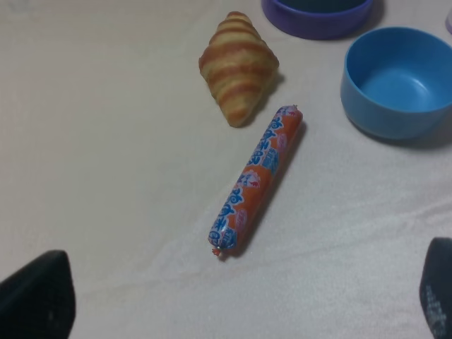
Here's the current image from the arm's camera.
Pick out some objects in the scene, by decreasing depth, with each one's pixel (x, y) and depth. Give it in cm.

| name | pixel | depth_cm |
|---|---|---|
| purple bowl | [294, 22] | 50.2 |
| blue bowl | [396, 84] | 46.9 |
| croissant | [237, 66] | 44.0 |
| orange wrapped sausage | [236, 215] | 36.5 |

